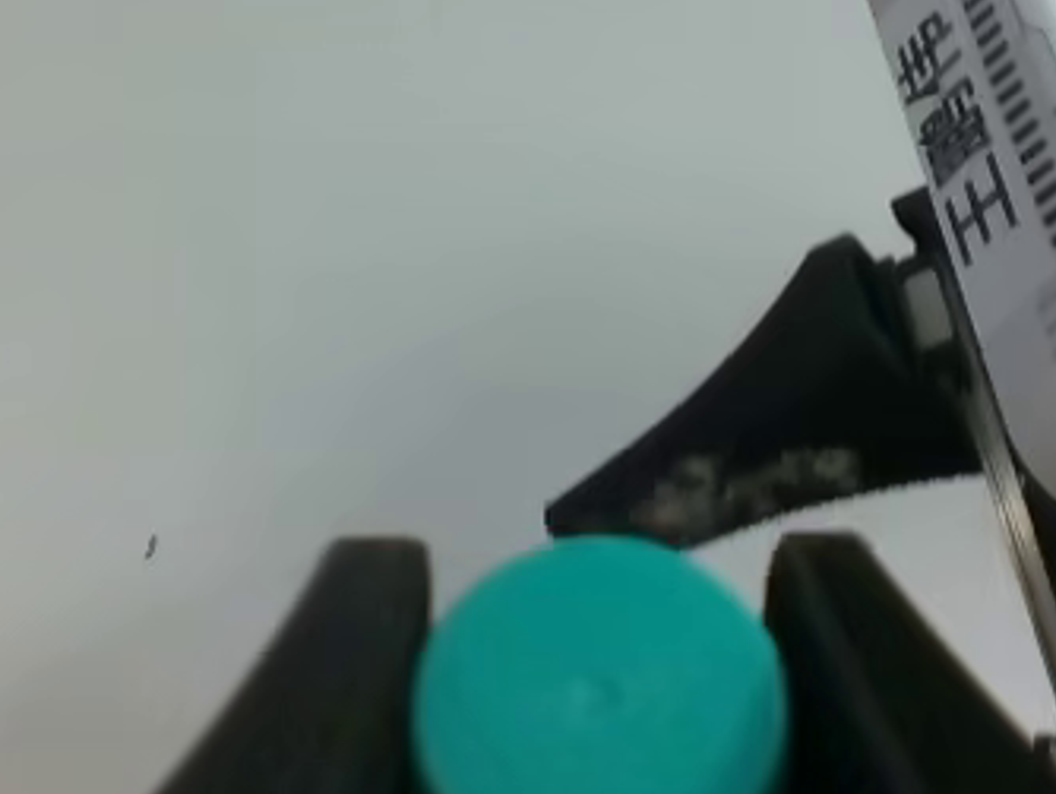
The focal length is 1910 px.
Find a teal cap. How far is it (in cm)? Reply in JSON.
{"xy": [602, 700], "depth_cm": 9.9}
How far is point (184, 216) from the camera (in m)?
0.611
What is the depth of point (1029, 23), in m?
0.225
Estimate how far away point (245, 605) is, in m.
0.507
